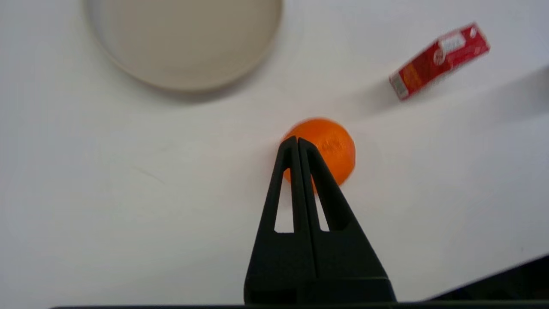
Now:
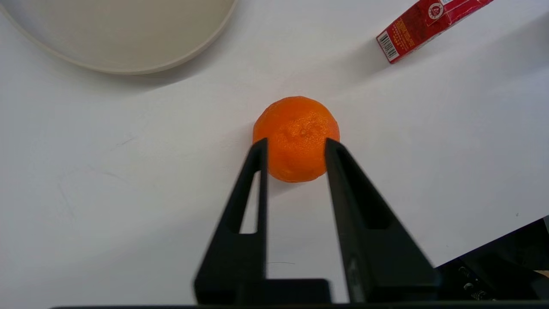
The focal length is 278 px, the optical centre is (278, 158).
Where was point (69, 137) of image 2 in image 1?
[120, 139]
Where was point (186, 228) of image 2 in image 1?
[209, 230]
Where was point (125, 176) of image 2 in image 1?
[162, 177]
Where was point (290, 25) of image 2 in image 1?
[316, 62]
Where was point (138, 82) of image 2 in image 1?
[184, 99]
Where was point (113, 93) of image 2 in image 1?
[162, 106]
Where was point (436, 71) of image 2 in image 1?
[443, 110]
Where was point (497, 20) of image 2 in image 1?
[498, 71]
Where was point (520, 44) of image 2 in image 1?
[519, 93]
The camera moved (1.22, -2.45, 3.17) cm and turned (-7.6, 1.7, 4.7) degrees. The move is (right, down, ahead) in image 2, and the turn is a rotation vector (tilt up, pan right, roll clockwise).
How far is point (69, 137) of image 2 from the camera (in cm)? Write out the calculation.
In image 1: (120, 139)
Lens distortion: small
With the camera's turn undone = (120, 139) rotated by (7.6, -1.7, -4.7) degrees = (104, 115)
Disparity in x = 104 − 69 = 35 px
Pixels from centre = 104 − 278 = -174 px
Depth = (focal length × move right − pixels from centre × move ahead) ÷ disparity = (278 × 1.22 − (-174) × 3.17) ÷ 35 = (339.16 − (-551.58)) ÷ 35 = 890.74 ÷ 35 = 25.4 cm
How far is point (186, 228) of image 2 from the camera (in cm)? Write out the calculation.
In image 1: (209, 230)
Lens distortion: small
With the camera's turn undone = (209, 230) rotated by (7.6, -1.7, -4.7) degrees = (207, 198)
Disparity in y = 198 − 228 = -30 px
Pixels from centre = 198 − 158 = 40 px
Depth = (focal length × move down − pixels from centre × move ahead) ÷ disparity = (278 × (-2.45) − 40 × 3.17) ÷ (-30) = (-681.1 − 126.8) ÷ (-30) = -807.9 ÷ (-30) = 26.9 cm
